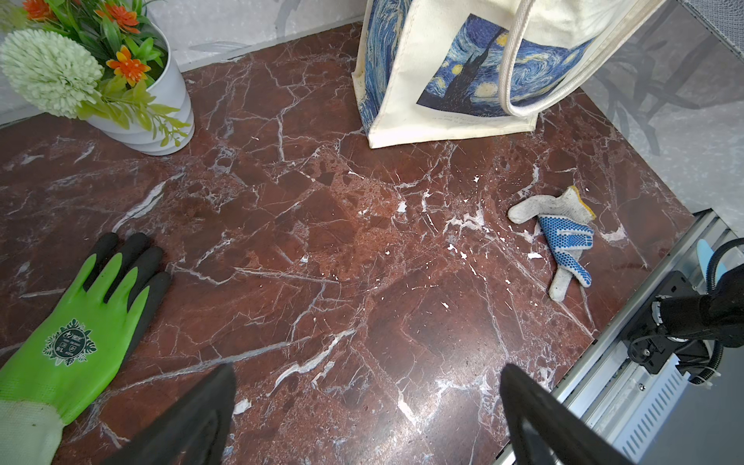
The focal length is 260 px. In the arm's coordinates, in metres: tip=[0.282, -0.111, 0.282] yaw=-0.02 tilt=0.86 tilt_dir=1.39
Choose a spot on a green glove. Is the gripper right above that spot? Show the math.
Green glove: at (63, 367)
Where the gripper would land: (332, 352)
Error right in the picture ~ -0.284 m
Error up in the picture ~ -0.011 m
Picture right, in the arm's axes = (cos(yaw), sin(yaw)) = (cos(-0.02), sin(-0.02)) = (1.000, -0.020)
Picture up, in the arm's axes = (-sin(yaw), cos(yaw)) = (0.020, 1.000)
Move = error right * picture right + error up * picture up = -0.284 * (1.000, -0.020) + (-0.011) * (0.020, 1.000) = (-0.284, -0.005) m
Target = tip + move = (0.282, -0.111) + (-0.284, -0.005) = (-0.002, -0.116) m
Distance to move = sqrt((-0.284)**2 + (-0.005)**2) = 0.284 m
Lined up (within 0.02 m)? 0.284 >= 0.02, so no
